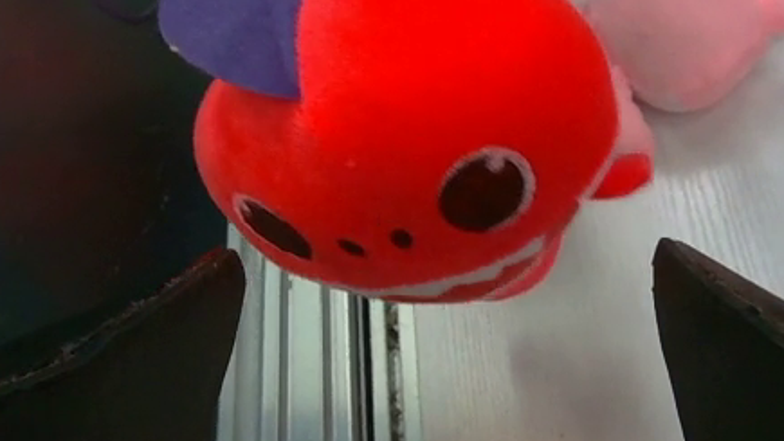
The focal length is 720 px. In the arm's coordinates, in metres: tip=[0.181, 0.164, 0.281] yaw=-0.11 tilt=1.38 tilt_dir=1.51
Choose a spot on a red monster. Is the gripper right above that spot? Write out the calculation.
Red monster: at (408, 125)
Going straight down, the gripper lands at: (584, 439)
Gap right in the picture ≈ -0.004 m
Gap up in the picture ≈ 0.025 m
Picture right, in the arm's axes = (cos(yaw), sin(yaw)) = (cos(-0.11), sin(-0.11)) = (0.994, -0.110)
Picture up, in the arm's axes = (-sin(yaw), cos(yaw)) = (0.110, 0.994)
Move = gap right × picture right + gap up × picture up = -0.004 × (0.994, -0.110) + 0.025 × (0.110, 0.994) = (-0.001, 0.025) m
New position = tip + move = (0.181, 0.164) + (-0.001, 0.025) = (0.180, 0.189) m
Length of the move = √((-0.001)² + 0.025²) = 0.025 m
Lined up (within 0.02 m)? 0.025 ≥ 0.02, so no
